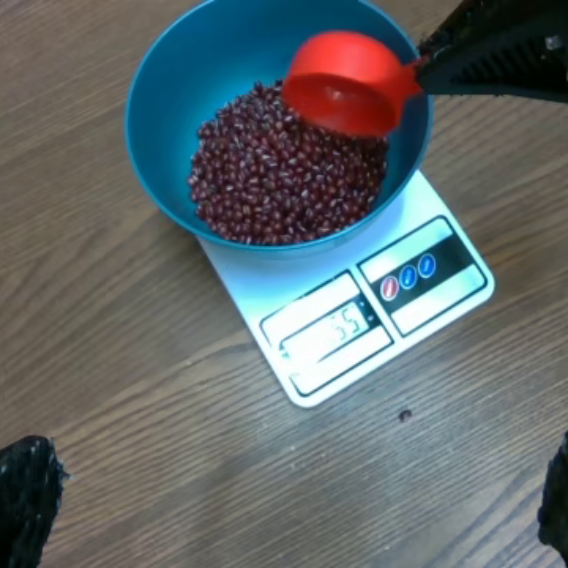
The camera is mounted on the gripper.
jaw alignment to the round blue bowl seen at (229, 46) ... Left: 0.050 metres, then up: 0.066 metres
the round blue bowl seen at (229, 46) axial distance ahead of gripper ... 0.285 metres
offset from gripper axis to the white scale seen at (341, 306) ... Right: 0.021 metres, then down: 0.084 metres
